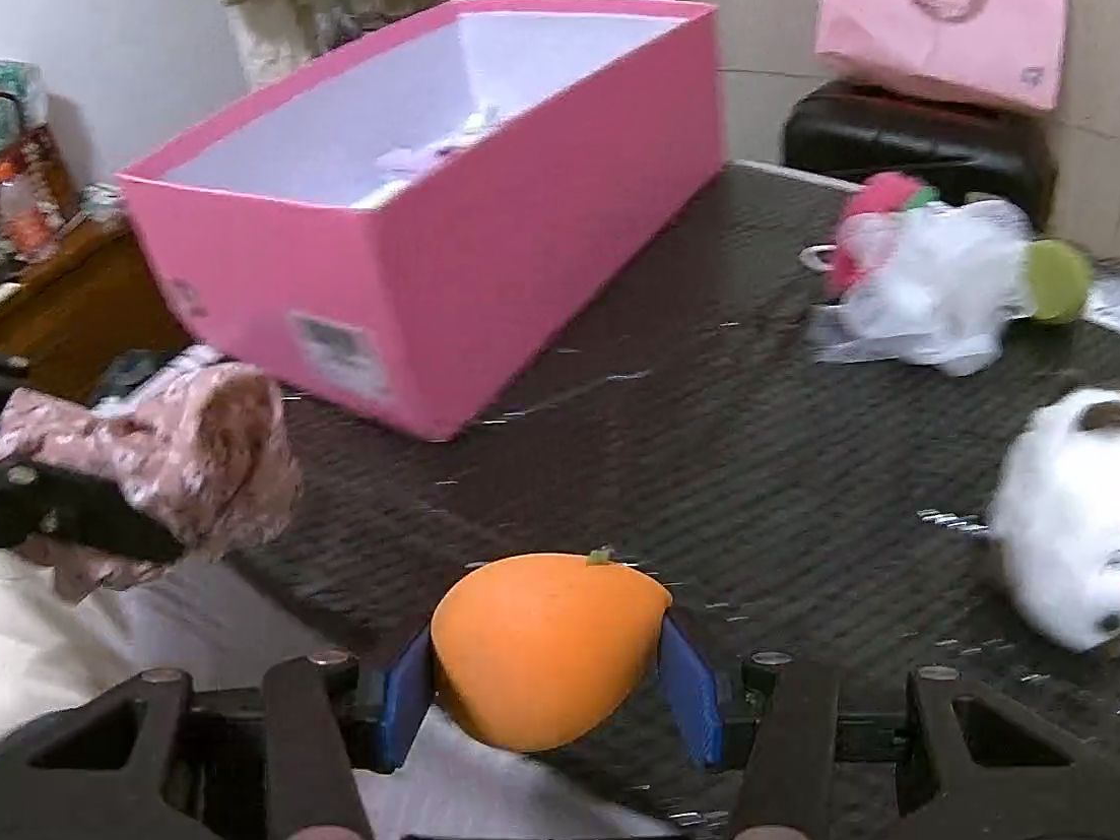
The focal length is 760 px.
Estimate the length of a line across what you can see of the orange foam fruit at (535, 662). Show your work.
Real span ≈ 3.6 cm
Opposite edges: (509, 749), (568, 554)
Apparent span = √((568 − 509)² + (749 − 554)²) = 204 px
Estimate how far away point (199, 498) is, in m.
0.169
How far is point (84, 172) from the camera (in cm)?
125.1
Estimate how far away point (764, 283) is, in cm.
35.5
